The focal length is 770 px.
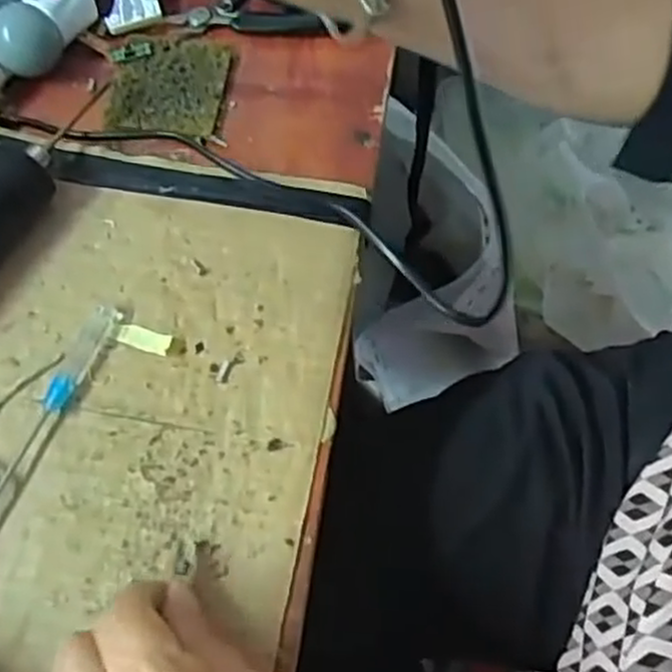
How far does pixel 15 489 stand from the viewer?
0.322 metres

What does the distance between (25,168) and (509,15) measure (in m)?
0.225

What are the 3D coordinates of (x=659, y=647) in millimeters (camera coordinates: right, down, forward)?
(121, 117, 293)

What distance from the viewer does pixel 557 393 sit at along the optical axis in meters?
0.404

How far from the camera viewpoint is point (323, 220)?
37.1 cm

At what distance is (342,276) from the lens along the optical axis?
0.360 metres

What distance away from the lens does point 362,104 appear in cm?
40.4

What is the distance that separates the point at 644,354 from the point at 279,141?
231 millimetres

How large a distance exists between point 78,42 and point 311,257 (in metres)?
0.185

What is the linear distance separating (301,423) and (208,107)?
7.02 inches

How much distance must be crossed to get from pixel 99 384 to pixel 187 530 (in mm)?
76

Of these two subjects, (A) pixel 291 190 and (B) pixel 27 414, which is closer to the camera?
(B) pixel 27 414

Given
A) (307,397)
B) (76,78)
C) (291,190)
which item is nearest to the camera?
(307,397)

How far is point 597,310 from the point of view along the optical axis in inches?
24.43

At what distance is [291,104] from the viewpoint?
0.408 meters

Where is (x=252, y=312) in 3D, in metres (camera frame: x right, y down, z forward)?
(-0.038, -0.011, 0.351)

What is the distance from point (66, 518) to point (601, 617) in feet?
0.756

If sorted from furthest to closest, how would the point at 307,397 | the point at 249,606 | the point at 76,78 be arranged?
the point at 76,78
the point at 307,397
the point at 249,606

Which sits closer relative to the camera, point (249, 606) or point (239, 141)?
point (249, 606)

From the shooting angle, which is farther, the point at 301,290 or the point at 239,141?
the point at 239,141

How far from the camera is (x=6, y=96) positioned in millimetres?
408

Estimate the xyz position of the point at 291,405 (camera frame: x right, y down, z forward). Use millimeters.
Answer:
(-19, 30, 335)

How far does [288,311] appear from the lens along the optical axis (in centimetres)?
35.3
